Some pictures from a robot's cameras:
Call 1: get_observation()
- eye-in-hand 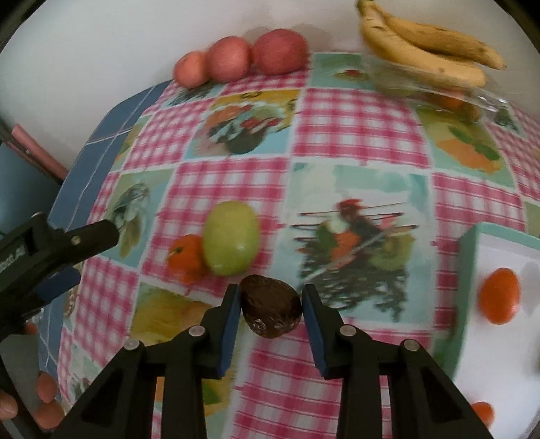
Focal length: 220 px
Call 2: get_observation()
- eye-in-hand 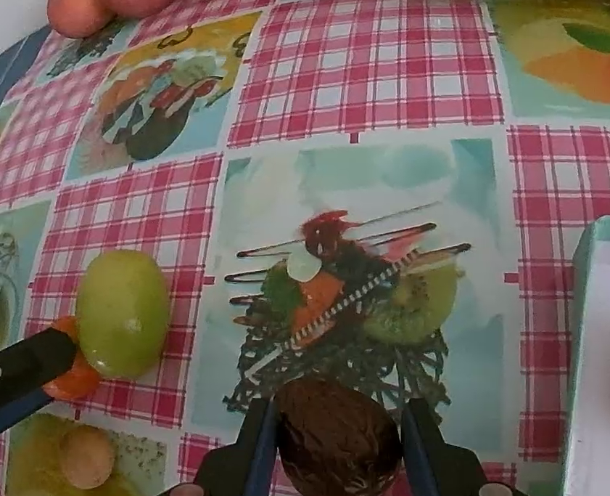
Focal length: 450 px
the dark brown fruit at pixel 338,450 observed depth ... 10.2 centimetres
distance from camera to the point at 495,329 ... 13.5 centimetres
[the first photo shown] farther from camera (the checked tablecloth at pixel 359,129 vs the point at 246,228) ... The checked tablecloth at pixel 359,129
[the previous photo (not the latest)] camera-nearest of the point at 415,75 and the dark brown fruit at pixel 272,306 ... The dark brown fruit at pixel 272,306
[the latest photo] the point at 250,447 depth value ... 8.9 centimetres
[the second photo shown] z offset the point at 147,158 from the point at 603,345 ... 10.4 centimetres
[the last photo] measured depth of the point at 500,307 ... 13.7 centimetres
